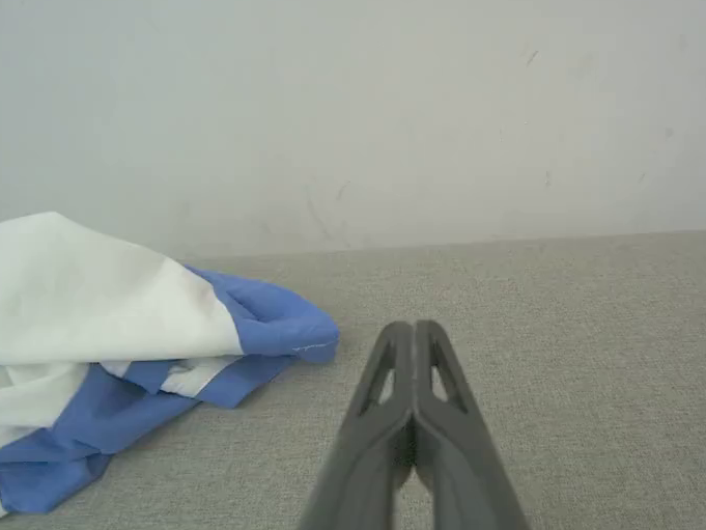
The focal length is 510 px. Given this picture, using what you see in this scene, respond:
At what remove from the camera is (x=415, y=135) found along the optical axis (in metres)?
0.538

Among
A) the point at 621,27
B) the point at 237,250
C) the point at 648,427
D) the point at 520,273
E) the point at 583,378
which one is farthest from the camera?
the point at 237,250

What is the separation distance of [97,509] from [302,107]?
15.54 inches

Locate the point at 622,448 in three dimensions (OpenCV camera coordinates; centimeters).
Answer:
(12.9, 8.9, 23.1)

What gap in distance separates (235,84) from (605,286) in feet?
1.300

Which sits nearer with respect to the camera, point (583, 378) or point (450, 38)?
point (583, 378)

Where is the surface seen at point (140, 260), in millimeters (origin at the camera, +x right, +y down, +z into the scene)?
(-117, -2, 306)

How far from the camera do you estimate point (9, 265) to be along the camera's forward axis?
28.2 centimetres

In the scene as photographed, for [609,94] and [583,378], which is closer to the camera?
[583,378]

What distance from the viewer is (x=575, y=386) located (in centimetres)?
26.8

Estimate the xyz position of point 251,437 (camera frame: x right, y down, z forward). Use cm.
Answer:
(-5.2, 9.0, 27.8)

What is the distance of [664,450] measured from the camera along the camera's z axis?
0.742 ft

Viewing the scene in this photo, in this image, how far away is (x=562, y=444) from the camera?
0.783 feet

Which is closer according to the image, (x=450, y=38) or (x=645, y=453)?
(x=645, y=453)

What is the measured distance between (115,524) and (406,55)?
17.05 inches

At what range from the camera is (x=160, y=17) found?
49.8cm

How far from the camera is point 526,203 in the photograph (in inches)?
22.40

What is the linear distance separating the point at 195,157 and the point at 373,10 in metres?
0.242

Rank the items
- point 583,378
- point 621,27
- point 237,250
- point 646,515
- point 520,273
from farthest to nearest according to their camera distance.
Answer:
point 237,250 → point 621,27 → point 520,273 → point 583,378 → point 646,515

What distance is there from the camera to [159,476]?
0.882ft

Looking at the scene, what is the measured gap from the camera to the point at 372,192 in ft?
1.905

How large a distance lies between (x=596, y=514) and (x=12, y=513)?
27.4 centimetres

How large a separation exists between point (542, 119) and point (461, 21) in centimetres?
13.0
